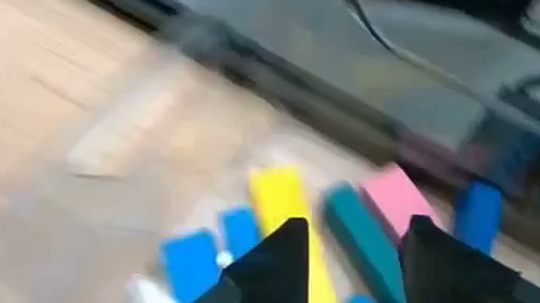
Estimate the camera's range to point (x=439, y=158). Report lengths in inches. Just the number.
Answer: 9.9
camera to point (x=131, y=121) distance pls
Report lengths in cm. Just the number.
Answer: 27.4
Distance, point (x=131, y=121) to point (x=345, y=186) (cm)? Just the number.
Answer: 12.5
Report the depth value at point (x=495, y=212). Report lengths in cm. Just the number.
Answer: 23.2
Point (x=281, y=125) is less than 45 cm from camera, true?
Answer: Yes
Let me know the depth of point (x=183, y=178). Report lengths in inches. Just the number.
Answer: 10.2
